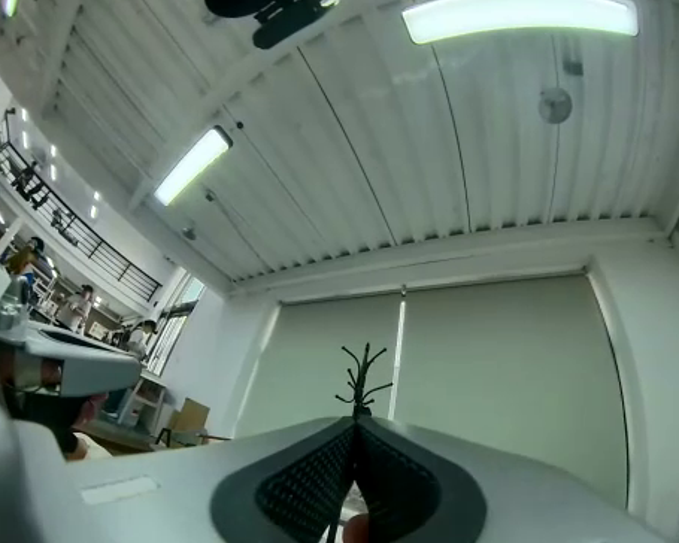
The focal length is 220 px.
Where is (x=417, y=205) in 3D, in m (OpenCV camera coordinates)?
(0.630, -0.561, 1.799)

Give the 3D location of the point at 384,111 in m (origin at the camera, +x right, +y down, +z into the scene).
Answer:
(0.269, -1.047, 1.327)

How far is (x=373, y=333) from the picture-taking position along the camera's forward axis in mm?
2016

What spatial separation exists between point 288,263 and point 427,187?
1.860 meters

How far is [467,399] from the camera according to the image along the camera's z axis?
1252 millimetres

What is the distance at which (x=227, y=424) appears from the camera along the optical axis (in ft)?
6.525

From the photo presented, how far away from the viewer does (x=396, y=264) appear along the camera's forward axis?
2.134 meters

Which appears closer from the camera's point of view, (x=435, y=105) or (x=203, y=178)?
(x=435, y=105)

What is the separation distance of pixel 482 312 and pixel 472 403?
29.18 inches

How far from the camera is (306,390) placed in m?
1.953

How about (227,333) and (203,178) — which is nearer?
(203,178)

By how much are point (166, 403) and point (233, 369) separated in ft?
5.524

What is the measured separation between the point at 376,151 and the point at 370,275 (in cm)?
117.9

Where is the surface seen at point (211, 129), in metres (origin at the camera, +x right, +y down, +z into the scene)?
(-0.843, -0.959, 1.312)

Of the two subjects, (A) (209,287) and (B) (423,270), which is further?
(A) (209,287)

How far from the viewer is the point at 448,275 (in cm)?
188.2

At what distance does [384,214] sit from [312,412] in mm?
1876

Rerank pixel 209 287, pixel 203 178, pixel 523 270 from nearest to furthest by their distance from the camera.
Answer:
pixel 523 270, pixel 203 178, pixel 209 287

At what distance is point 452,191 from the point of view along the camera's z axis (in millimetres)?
1618

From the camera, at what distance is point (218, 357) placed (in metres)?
2.691

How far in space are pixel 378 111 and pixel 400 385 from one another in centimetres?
195.8

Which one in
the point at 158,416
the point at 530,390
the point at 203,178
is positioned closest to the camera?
the point at 530,390

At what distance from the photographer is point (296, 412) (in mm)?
1834
